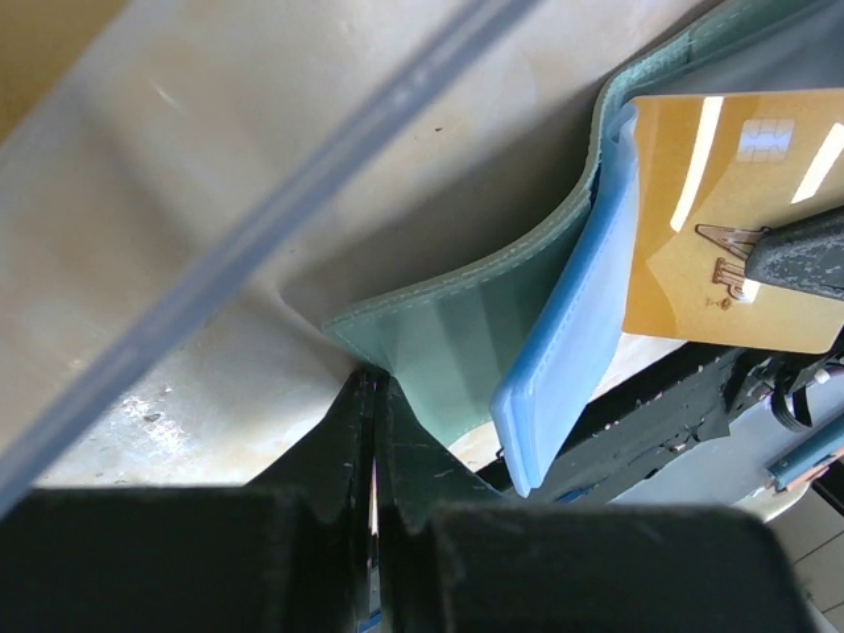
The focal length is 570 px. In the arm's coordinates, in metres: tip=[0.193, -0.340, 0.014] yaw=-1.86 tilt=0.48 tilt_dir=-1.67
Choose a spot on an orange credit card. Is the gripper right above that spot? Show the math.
Orange credit card: at (760, 158)
Where the gripper would land: (367, 383)
Gap right in the image ≈ 0.081 m
Gap up in the image ≈ 0.058 m
Image right, in the arm's axes = (cos(yaw), sin(yaw)) = (cos(-1.86), sin(-1.86)) = (-0.285, -0.958)
Image up, in the arm's axes = (-sin(yaw), cos(yaw)) = (0.958, -0.285)
Move = gap right * image right + gap up * image up = 0.081 * (-0.285, -0.958) + 0.058 * (0.958, -0.285) = (0.032, -0.094) m
New position = tip + move = (0.193, -0.340) + (0.032, -0.094) = (0.225, -0.434) m
Distance to move = sqrt(0.032^2 + (-0.094)^2) = 0.099 m
Lined up (within 0.02 m)? 0.099 >= 0.02, so no
